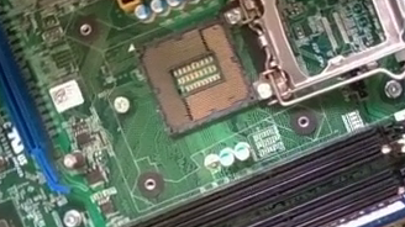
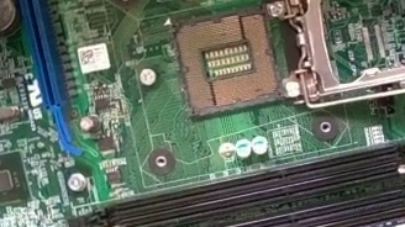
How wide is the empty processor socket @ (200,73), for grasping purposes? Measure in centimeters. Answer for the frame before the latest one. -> About 3.9 centimetres
